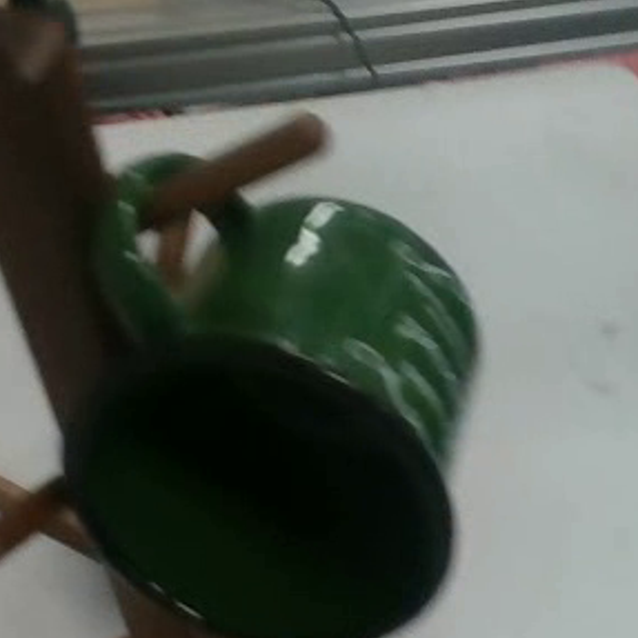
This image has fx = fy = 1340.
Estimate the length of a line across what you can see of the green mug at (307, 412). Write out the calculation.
Actual size ~ 7.8 cm
Opposite edges: (102, 382), (454, 434)
Apparent size = sqrt((454 - 102)**2 + (434 - 382)**2) = 356 px
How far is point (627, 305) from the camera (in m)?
0.69
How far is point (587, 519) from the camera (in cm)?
59.6
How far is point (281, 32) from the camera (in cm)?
99.6
